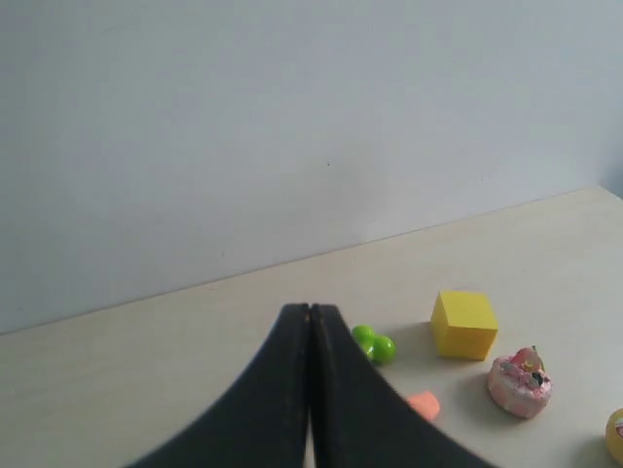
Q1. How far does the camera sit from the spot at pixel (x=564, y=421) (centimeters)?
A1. 55.3 cm.

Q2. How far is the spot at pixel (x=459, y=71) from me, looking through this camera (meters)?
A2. 0.681 m.

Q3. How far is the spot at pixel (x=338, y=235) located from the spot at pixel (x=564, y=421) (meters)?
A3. 0.381 m.

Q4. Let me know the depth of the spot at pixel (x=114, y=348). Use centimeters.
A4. 59.4 cm.

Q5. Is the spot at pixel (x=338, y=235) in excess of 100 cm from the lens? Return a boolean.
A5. False

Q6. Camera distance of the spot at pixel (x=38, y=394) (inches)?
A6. 21.2 in.

